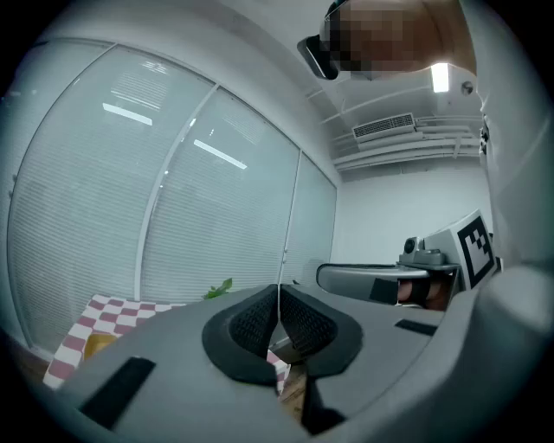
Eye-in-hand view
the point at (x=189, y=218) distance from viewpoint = 711mm
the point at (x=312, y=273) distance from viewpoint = 1567mm
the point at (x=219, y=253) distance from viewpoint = 836mm
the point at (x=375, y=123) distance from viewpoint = 1625mm
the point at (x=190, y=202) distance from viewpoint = 718mm
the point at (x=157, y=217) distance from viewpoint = 582mm
